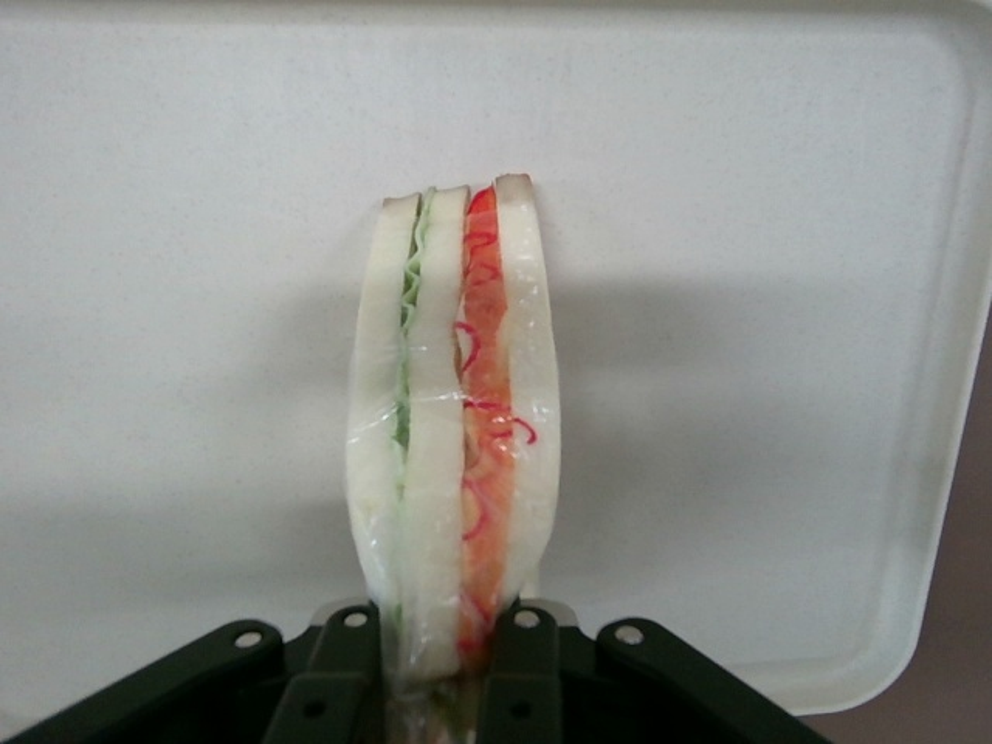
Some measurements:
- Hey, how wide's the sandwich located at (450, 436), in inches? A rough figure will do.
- 2 in
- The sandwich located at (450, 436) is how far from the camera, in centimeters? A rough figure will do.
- 12 cm
